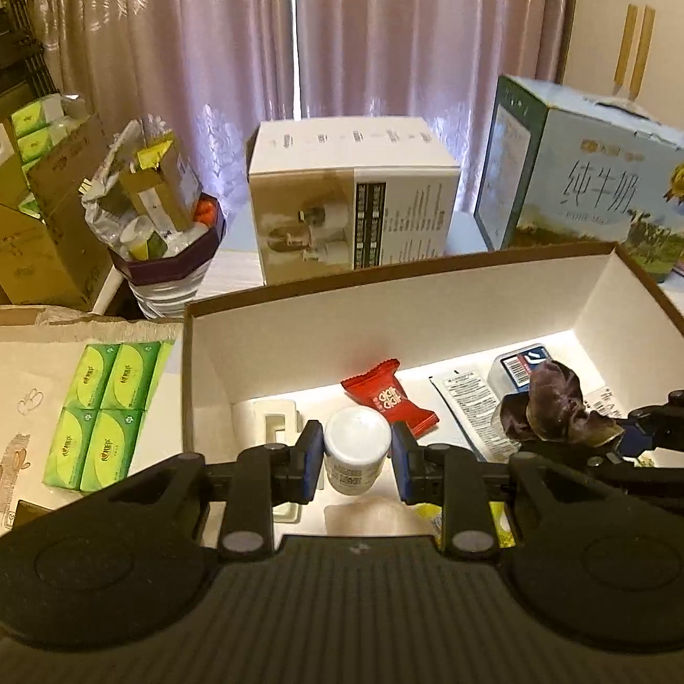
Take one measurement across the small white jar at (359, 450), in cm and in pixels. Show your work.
Physical size ≈ 2.1 cm
Edge pixels: (325, 450), (389, 450)
Size in pixels = 389 - 325 = 64 px
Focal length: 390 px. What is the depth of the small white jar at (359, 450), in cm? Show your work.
Distance = focal length × physical size / size in pixels = 390 × 2.1 / 64 = 12.8 cm
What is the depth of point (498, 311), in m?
0.305
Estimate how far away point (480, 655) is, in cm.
3.6
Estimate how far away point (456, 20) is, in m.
0.871
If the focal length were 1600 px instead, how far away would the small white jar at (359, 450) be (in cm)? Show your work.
Distance = focal length × physical size / size in pixels = 1600 × 2.1 / 64 = 52.5 cm
